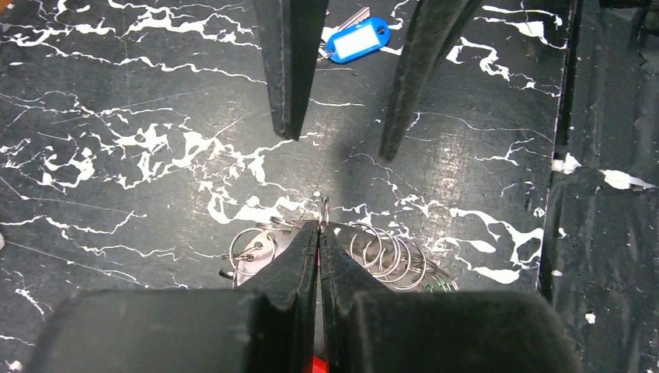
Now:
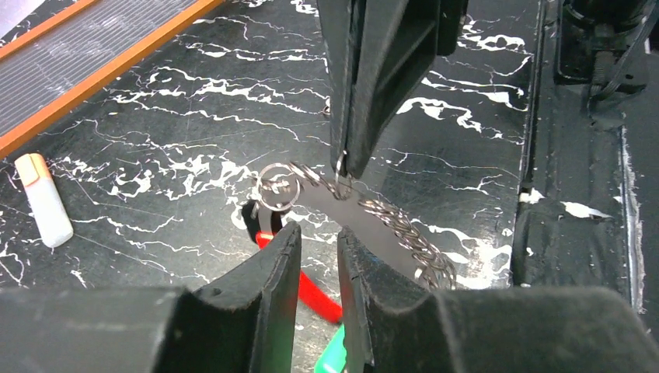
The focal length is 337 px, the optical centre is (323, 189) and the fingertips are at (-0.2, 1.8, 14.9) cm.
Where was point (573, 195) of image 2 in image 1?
[613, 161]
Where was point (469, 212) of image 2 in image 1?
[496, 189]
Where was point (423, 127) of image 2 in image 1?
[438, 75]
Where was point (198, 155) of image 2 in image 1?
[150, 125]
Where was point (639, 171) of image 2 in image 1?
out of view
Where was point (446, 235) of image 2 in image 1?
[470, 220]
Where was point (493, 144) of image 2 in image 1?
[524, 96]
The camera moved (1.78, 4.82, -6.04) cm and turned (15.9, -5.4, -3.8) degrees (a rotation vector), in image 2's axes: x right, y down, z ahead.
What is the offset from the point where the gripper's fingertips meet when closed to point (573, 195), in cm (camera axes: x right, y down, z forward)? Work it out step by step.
Same point in image 1: (613, 161)
Lens distortion: small
Corrected for the turn = (613, 161) rotated by (-15.9, 5.4, 3.8) degrees = (680, 280)
Disparity in x = 680 - 573 = 107 px
Pixels from centre = 680 - 323 = 357 px
Depth = (focal length · move right - pixels from centre · move ahead) / disparity = (337 · 1.78 - 357 · (-6.04)) / 107 = (599.86 - (-2156.28)) / 107 = 2756.14 / 107 = 25.8 cm
Right of the camera ≈ 19.4 cm
Down from the camera ≈ 0.4 cm
Offset = (right, down, depth) - fingertips = (19.4, 0.4, 25.8) - (-0.2, 1.8, 14.9) = (19.6, -1.4, 10.9) cm
Between the fingers? no
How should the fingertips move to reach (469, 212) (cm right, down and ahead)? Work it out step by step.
Same point in image 1: (496, 189)
Lens distortion: small
Corrected for the turn = (496, 189) rotated by (-15.9, 5.4, 3.8) degrees = (544, 302)
Disparity in y = 302 - 212 = 90 px
Pixels from centre = 302 - 189 = 113 px
Depth = (focal length · move down - pixels from centre · move ahead) / disparity = (337 · 4.82 - 113 · (-6.04)) / 90 = (1624.34 - (-682.52)) / 90 = 2306.86 / 90 = 25.6 cm
Right of the camera = (x - centre x) · depth / focal length = (469 - 323) · 25.6 / 337 = 11.1 cm
Down from the camera = (y - centre y) · depth / focal length = (212 - 189) · 25.6 / 337 = 1.7 cm
Offset = (right, down, depth) - fingertips = (11.1, 1.7, 25.6) - (-0.2, 1.8, 14.9) = (11.3, -0.1, 10.7) cm
Between the fingers? no
